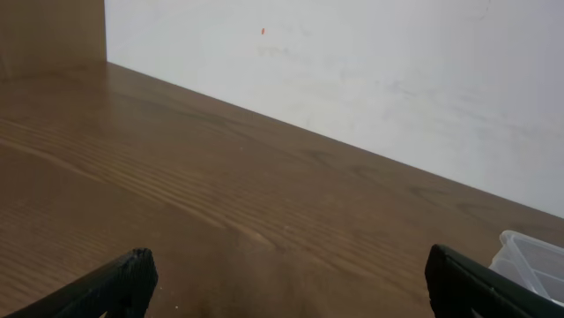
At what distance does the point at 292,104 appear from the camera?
2.000ft

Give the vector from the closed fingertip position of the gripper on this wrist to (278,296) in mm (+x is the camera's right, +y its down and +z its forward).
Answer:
(-4, 98, 181)

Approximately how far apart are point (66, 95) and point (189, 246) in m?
0.40

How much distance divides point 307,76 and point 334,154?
165mm

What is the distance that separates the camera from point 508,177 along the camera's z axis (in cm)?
57.8

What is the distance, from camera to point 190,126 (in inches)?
20.13

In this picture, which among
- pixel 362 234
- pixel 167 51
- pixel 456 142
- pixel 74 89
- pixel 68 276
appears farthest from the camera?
pixel 167 51

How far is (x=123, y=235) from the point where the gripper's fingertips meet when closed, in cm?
25.5

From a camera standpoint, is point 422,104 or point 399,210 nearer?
point 399,210

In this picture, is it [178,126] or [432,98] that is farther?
[432,98]

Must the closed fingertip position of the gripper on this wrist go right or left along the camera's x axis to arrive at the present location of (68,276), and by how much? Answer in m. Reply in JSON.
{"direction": "left", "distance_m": 0.183}

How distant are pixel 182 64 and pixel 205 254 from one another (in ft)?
1.55

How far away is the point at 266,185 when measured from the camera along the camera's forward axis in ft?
1.38

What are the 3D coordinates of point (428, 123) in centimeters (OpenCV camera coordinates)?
(28.6, -7.2, 56.3)

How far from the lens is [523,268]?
25.3 cm

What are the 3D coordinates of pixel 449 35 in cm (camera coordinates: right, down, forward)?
(28.6, -21.3, 48.9)

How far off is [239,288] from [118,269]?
0.709 ft

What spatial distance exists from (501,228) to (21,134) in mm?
749

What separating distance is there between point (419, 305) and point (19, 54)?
2.355 ft

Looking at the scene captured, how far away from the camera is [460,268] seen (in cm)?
7.7

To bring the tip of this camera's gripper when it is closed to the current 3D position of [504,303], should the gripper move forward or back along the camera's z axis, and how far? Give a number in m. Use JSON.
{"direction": "back", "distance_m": 0.034}

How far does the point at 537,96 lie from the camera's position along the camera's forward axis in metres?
0.50

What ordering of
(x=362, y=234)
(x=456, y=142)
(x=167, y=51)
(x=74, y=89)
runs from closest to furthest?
(x=362, y=234)
(x=74, y=89)
(x=456, y=142)
(x=167, y=51)

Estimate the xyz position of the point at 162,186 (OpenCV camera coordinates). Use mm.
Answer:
(-154, 34, 362)

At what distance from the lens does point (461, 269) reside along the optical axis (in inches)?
3.00

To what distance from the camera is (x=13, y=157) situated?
33.9cm

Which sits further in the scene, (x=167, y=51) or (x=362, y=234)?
(x=167, y=51)
